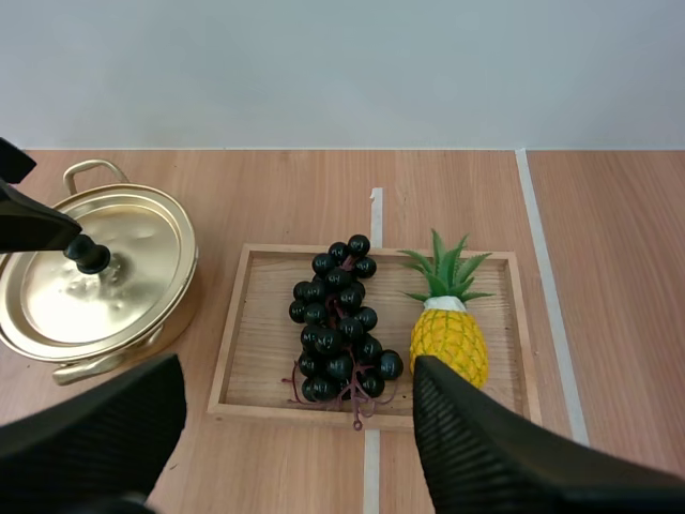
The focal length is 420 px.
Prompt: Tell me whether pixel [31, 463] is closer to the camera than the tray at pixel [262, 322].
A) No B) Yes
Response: B

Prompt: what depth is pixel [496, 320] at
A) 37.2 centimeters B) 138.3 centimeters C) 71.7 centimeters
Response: A

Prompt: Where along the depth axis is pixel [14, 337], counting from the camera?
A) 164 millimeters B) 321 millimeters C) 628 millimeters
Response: B

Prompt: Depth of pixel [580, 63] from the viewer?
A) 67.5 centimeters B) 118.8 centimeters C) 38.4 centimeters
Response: C

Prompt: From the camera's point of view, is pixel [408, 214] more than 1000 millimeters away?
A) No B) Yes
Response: A

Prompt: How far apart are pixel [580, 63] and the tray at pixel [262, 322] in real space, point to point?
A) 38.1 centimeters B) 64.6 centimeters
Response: A

